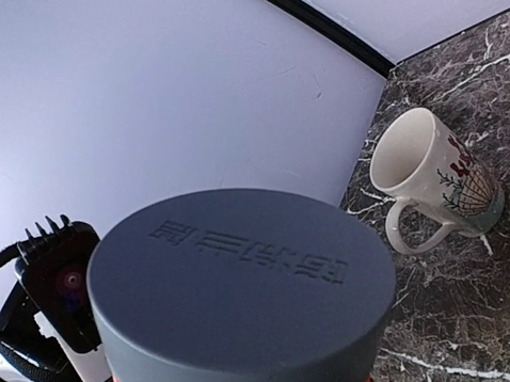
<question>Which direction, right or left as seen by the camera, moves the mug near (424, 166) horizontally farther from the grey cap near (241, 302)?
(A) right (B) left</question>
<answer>(A)</answer>
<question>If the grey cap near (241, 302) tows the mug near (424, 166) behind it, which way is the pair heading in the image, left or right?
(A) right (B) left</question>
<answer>(B)</answer>
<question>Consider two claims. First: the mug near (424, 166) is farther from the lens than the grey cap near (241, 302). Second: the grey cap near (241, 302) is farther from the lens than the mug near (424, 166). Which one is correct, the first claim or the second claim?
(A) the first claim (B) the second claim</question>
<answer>(A)</answer>
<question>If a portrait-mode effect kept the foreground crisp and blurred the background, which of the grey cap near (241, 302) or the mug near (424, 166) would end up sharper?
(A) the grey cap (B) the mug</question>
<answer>(A)</answer>
